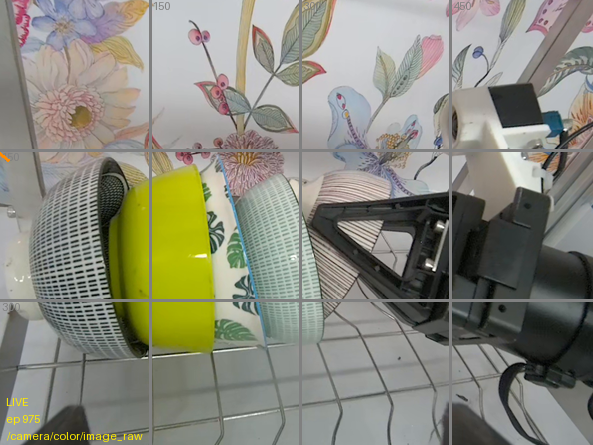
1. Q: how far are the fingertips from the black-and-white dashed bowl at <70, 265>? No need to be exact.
124 mm
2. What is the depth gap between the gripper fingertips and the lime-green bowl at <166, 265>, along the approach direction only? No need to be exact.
97 mm
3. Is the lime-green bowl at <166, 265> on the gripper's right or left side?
left
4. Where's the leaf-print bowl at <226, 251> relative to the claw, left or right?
left
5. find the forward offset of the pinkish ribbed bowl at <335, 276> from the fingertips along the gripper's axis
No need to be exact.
122 mm
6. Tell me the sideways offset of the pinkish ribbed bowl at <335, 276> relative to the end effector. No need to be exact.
right by 44 mm
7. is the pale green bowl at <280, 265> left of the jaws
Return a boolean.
false
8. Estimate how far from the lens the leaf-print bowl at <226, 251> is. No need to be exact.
190 mm
